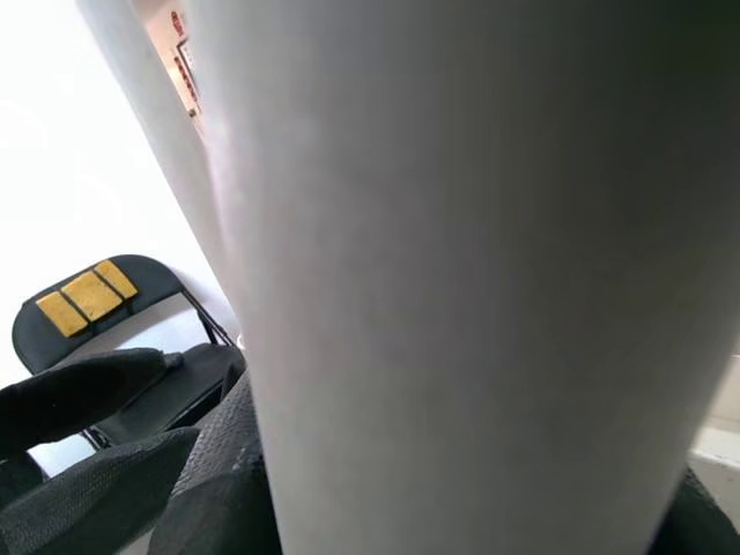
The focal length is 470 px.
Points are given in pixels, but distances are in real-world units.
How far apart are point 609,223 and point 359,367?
0.028 metres

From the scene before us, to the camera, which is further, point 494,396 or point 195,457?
point 195,457

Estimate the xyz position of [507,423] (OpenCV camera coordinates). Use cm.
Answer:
(1.4, 1.6, 4.9)

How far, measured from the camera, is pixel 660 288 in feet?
0.145

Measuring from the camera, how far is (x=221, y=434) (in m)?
0.071

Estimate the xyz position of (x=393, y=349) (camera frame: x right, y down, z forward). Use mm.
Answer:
(2, 8, 48)

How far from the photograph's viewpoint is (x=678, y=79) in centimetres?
3.8

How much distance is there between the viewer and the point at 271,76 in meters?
0.042

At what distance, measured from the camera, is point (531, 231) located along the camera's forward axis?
4.1 centimetres

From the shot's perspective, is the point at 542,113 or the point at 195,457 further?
the point at 195,457

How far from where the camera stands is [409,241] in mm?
43

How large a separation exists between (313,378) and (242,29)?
0.036 m

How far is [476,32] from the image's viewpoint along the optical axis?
0.122 feet

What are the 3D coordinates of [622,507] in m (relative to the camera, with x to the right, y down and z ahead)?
(0.031, 0.029, 0.059)

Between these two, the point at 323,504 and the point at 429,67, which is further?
the point at 323,504

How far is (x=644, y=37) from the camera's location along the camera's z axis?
0.037 m

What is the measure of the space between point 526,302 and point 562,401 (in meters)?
0.013

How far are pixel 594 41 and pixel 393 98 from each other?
0.053 feet

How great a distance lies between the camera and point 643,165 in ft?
0.129
